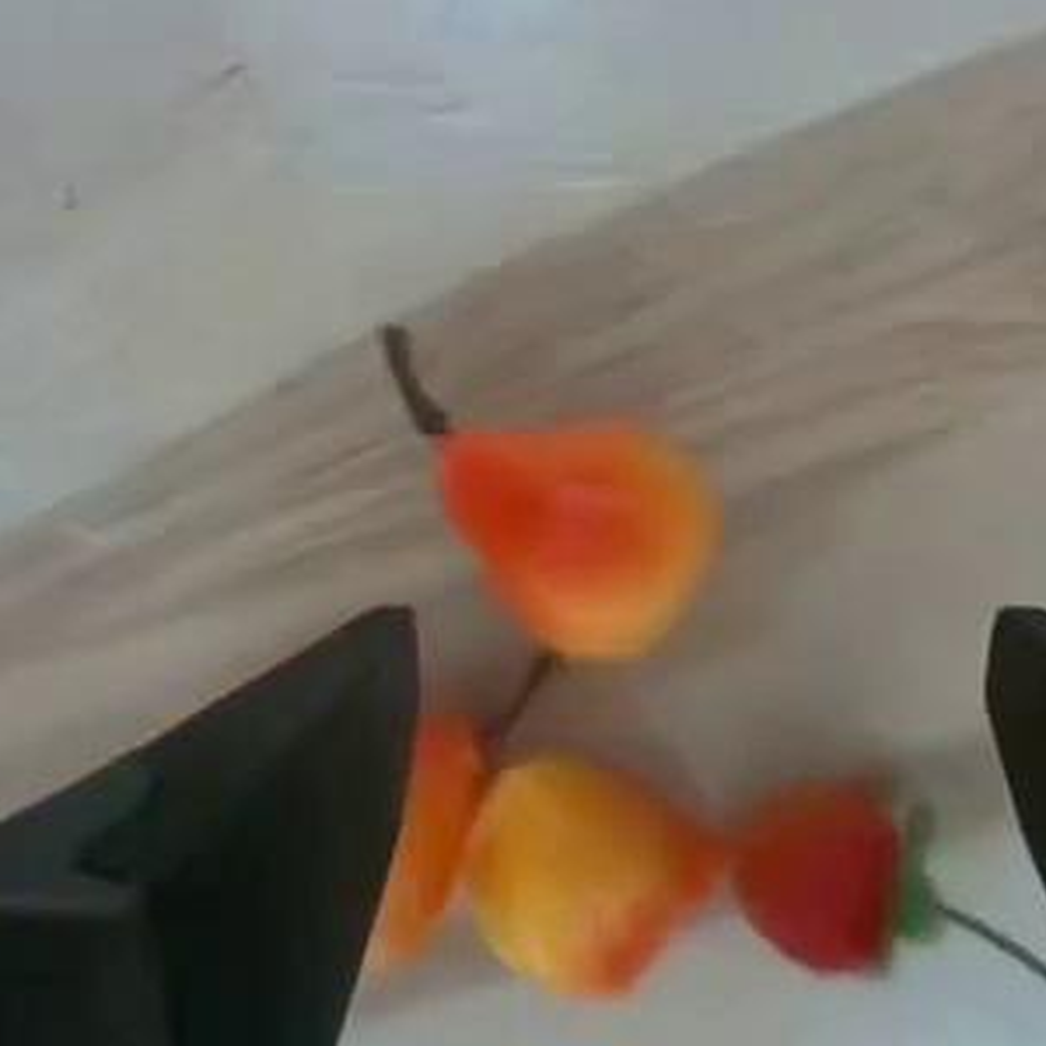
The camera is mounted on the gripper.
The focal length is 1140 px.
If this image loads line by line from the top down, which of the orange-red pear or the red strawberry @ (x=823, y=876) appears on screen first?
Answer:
the orange-red pear
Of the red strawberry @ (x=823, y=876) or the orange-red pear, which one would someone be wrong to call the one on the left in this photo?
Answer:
the red strawberry
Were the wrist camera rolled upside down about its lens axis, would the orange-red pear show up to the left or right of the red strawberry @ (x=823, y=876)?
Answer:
right
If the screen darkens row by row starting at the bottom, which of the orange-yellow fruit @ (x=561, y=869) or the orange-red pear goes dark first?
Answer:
the orange-yellow fruit
